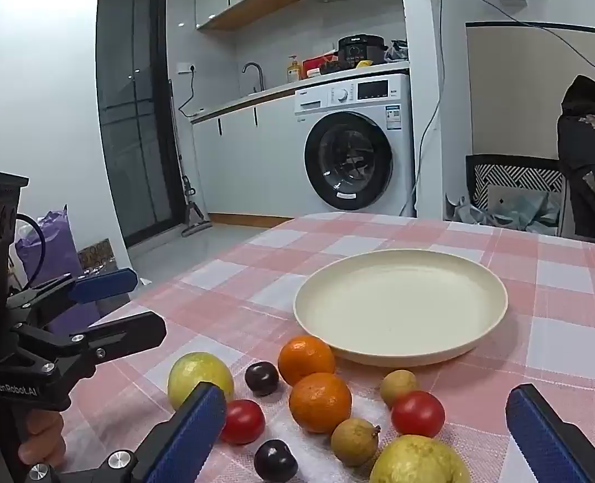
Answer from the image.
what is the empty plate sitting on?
it's sitting on a table covered with a pink and white checked tablecloth.

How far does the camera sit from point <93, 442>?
0.20 m

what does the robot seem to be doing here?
probably putting fruit on a plate

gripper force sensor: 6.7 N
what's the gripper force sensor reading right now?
the gripper force sensor reads 6.7 N.

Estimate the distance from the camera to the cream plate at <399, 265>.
0.37 m

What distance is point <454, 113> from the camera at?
1.37 m

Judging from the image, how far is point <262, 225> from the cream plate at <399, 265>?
1.95 m

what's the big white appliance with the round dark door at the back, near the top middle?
it's a front-loading washing machine.

